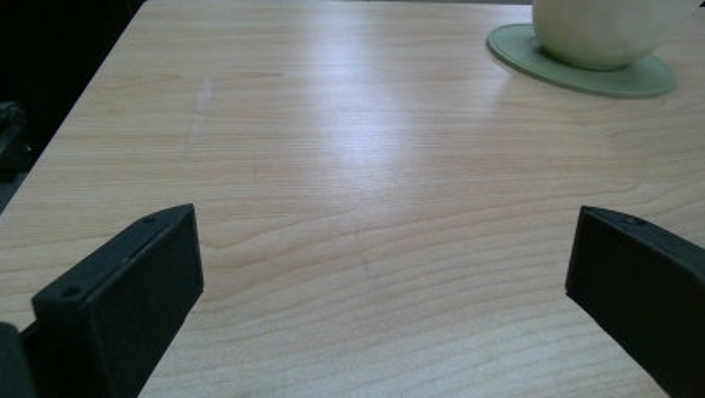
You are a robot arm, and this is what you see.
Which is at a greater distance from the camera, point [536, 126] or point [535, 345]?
point [536, 126]
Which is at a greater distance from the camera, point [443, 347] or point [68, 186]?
point [68, 186]
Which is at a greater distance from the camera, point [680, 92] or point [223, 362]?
point [680, 92]
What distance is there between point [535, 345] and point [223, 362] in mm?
107 mm
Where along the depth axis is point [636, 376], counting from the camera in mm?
127 mm
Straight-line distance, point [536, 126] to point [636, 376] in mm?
162 mm
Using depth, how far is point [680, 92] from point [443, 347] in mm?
326 mm
